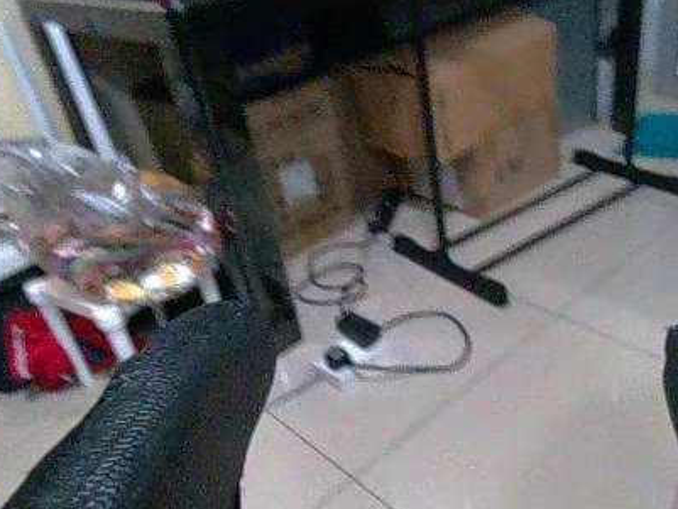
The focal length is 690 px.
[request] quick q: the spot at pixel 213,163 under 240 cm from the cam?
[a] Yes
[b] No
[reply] a
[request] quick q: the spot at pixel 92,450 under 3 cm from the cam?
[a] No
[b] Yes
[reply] a
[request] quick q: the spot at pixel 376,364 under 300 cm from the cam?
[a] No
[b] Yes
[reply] b
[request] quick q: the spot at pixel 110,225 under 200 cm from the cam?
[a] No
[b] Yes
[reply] b
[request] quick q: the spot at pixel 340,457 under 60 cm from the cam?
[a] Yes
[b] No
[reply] b
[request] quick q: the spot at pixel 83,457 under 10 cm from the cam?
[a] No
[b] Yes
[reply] b
